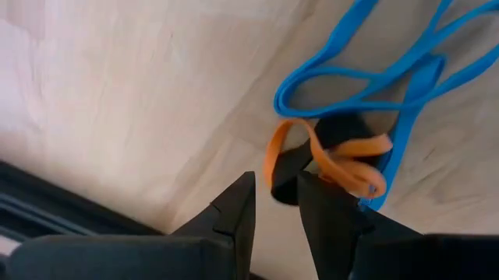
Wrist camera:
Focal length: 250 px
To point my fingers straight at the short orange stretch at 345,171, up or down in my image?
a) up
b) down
a
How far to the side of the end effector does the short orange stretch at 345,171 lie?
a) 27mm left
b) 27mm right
b
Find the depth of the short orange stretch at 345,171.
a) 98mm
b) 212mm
a
